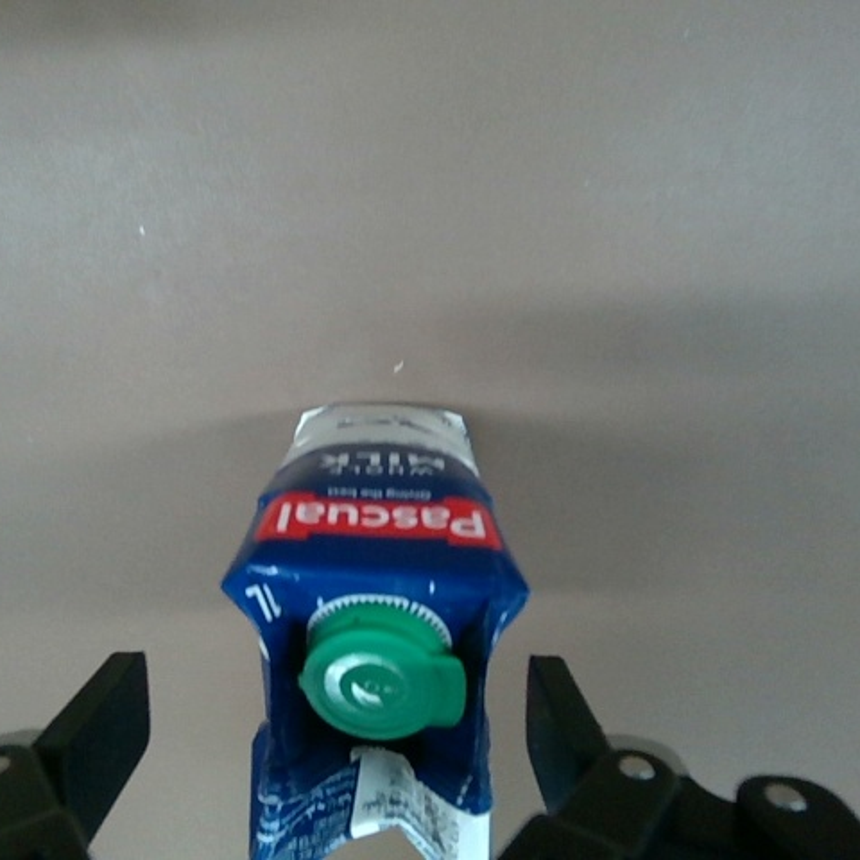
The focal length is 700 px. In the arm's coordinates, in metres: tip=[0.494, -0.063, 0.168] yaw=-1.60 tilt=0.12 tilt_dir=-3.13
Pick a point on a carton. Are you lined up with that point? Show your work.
Carton: at (377, 520)
Where the gripper would land: (336, 700)
Gap right in the image ≈ 0.011 m
Gap up in the image ≈ 0.042 m
Image right, in the arm's axes = (cos(yaw), sin(yaw)) = (cos(-1.60), sin(-1.60)) = (-0.029, -1.000)
Image up, in the arm's axes = (-sin(yaw), cos(yaw)) = (1.000, -0.029)
Move = gap right × image right + gap up × image up = 0.011 × (-0.029, -1.000) + 0.042 × (1.000, -0.029) = (0.042, -0.012) m
Goal = tip + move = (0.494, -0.063) + (0.042, -0.012) = (0.536, -0.075) m
Length of the move = √(0.042² + (-0.012)²) = 0.044 m
Lined up (within 0.02 m)? 0.044 ≥ 0.02, so no
